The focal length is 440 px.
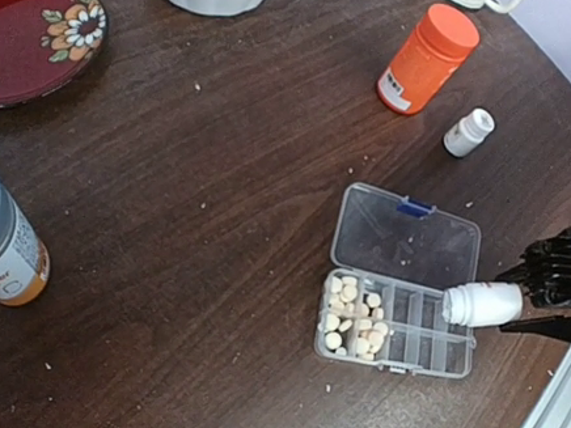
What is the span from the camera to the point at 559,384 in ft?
1.132

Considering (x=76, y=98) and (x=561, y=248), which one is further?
(x=76, y=98)

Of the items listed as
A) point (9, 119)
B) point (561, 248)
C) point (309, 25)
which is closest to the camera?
point (561, 248)

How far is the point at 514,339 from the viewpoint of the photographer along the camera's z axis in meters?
0.352

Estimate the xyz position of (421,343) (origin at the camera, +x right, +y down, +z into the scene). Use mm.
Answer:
(106, 102, 325)

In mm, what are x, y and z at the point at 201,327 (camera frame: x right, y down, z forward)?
(-59, 77, 292)

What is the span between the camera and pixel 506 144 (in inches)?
17.77

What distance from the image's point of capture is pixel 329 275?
320 mm

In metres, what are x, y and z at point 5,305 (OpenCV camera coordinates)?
(-0.195, 0.059, 0.260)

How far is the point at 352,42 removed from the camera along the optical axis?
44.6 cm

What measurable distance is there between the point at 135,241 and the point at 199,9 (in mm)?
239

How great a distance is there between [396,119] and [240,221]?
0.192m

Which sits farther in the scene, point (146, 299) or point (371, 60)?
point (371, 60)

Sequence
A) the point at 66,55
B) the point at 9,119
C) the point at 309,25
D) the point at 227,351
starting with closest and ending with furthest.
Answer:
the point at 227,351, the point at 9,119, the point at 66,55, the point at 309,25

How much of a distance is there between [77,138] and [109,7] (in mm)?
157

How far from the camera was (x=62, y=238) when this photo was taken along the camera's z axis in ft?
0.952

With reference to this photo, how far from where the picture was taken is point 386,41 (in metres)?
0.464

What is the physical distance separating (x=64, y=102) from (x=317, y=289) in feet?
0.845

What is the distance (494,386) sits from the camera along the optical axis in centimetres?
32.8

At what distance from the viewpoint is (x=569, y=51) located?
1.927 feet

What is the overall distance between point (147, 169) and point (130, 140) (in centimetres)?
3.0

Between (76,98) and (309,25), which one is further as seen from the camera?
(309,25)

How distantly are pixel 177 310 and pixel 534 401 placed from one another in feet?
1.052
